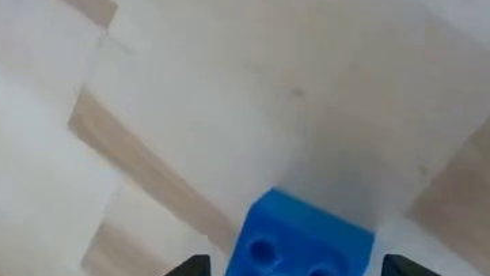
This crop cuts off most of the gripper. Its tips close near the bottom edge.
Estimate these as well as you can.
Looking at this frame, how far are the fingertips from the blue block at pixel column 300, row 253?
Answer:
5 millimetres
